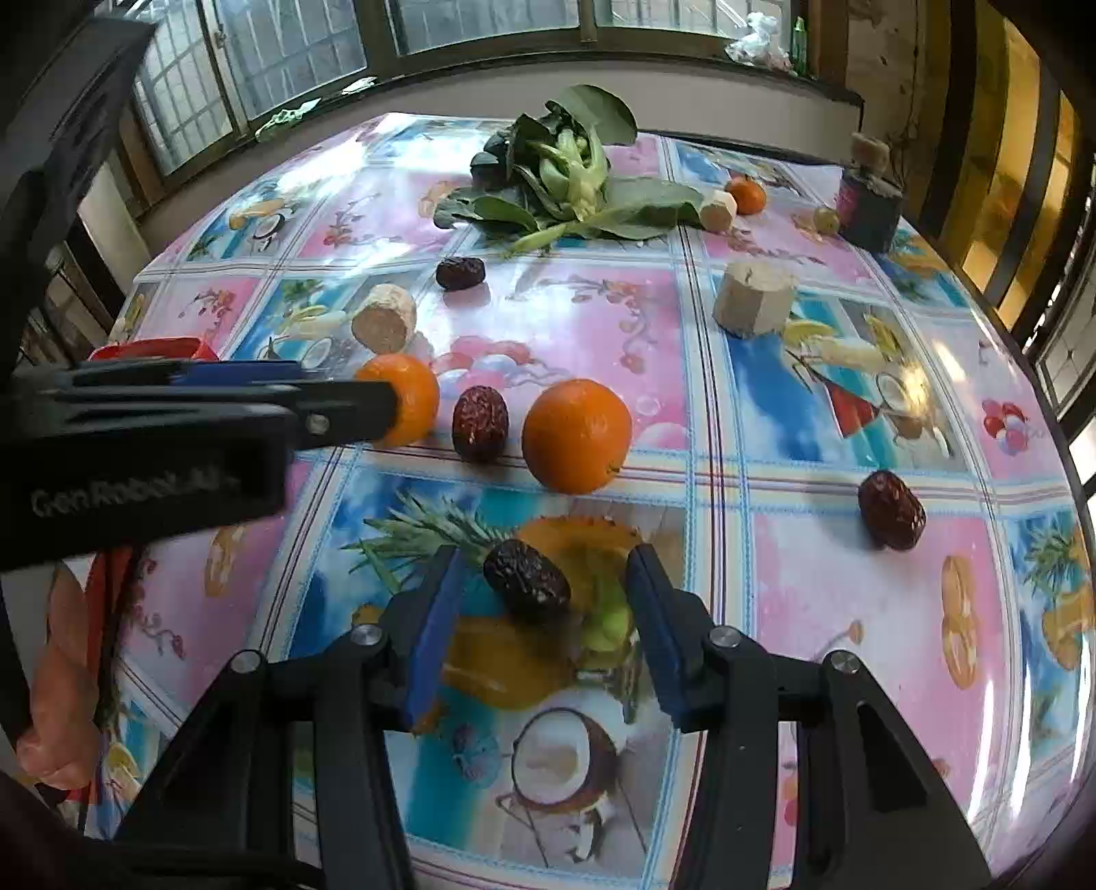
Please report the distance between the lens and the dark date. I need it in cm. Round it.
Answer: 11
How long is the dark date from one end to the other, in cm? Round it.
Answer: 3
